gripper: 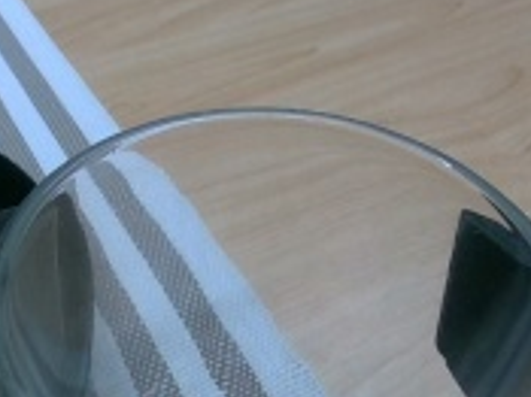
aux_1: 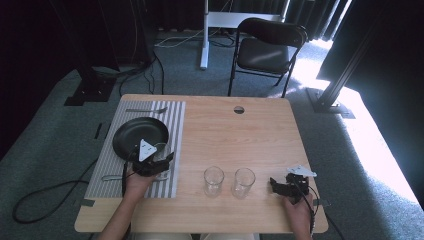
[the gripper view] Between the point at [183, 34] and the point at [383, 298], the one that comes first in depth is the point at [383, 298].
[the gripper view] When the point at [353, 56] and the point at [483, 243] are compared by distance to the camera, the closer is the point at [483, 243].
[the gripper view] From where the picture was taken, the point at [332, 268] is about 13 cm away.
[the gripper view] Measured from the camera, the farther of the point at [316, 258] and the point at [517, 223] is the point at [316, 258].
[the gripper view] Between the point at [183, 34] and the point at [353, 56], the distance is 8 cm.
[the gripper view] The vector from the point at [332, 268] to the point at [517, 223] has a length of 4 cm.
